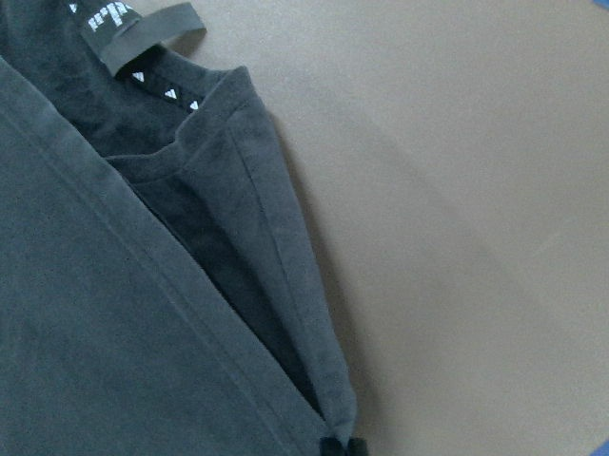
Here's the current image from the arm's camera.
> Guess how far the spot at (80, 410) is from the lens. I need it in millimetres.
222 millimetres
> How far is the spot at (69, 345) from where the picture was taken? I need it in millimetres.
226 millimetres
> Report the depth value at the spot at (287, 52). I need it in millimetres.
218 millimetres
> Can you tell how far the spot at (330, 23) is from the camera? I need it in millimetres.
215 millimetres
